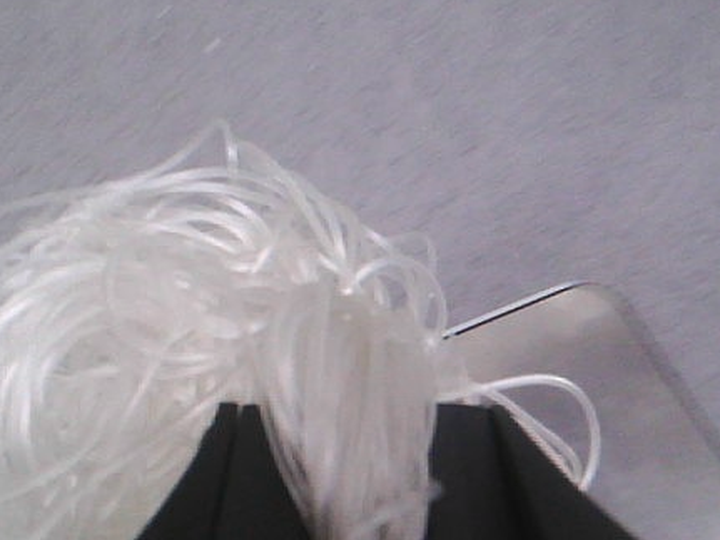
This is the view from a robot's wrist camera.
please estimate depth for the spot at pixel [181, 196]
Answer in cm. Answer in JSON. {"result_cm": 17.9}
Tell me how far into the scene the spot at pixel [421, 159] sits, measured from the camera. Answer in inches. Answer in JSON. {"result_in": 18.0}
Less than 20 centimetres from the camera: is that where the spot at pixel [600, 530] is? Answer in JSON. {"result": true}
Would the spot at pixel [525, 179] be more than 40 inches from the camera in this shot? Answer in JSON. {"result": false}
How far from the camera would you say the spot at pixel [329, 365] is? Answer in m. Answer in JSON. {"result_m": 0.114}
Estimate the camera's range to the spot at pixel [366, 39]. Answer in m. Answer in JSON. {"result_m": 0.501}
